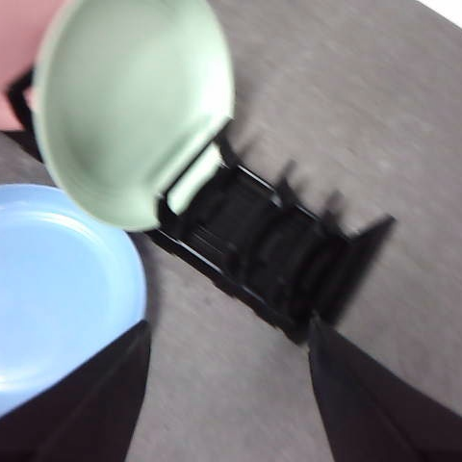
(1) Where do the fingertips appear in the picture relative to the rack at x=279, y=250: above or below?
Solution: below
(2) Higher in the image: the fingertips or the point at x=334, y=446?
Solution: the fingertips
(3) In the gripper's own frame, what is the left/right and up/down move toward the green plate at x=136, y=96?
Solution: left 7.8 cm, up 4.4 cm
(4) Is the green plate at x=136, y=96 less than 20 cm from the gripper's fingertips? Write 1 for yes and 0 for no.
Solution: 0
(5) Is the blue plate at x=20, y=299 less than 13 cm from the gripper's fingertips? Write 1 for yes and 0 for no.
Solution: 0
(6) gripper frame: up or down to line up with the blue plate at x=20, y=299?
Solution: down
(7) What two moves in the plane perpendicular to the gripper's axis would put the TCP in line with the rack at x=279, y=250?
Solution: right 4.8 cm, down 9.6 cm
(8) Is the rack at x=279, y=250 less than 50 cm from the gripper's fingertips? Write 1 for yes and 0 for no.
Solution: 1
